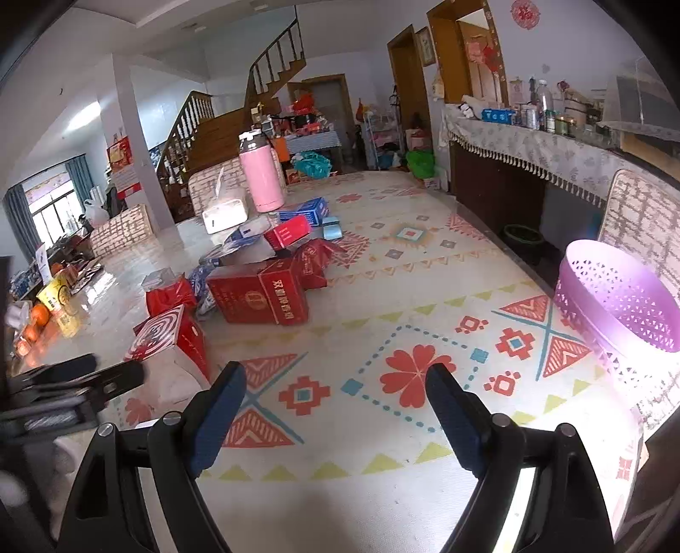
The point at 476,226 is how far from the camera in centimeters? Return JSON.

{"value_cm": 33.0}

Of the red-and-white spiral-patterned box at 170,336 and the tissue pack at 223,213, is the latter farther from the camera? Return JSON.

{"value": true}

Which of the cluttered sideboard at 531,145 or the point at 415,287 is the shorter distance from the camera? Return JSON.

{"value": "point at 415,287"}

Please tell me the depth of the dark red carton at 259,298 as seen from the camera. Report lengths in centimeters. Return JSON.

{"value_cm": 22.8}

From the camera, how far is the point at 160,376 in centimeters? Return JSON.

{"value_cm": 16.2}

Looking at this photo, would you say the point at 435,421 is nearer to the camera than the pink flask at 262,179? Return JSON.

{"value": true}

